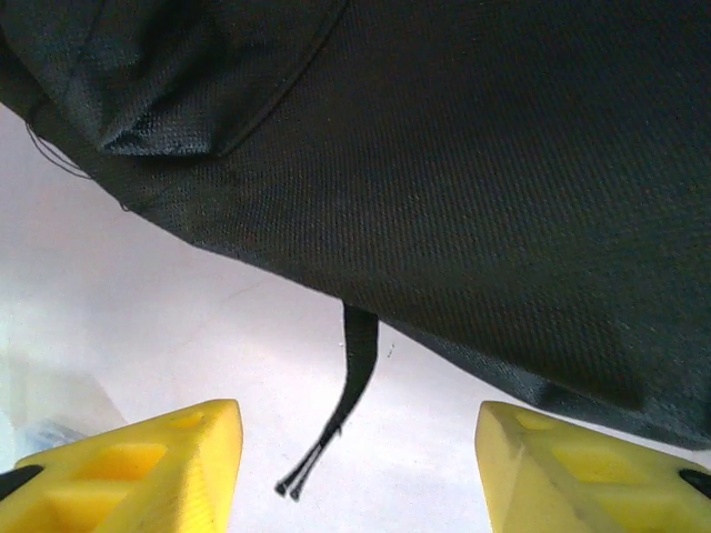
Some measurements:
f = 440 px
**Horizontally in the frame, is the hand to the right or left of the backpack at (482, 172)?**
Left

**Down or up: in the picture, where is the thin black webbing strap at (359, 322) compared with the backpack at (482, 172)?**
Down

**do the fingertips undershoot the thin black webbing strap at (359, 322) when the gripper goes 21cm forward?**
No

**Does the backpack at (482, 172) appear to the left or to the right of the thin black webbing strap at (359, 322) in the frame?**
Right

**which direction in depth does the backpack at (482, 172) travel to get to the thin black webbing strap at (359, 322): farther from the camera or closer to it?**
Farther

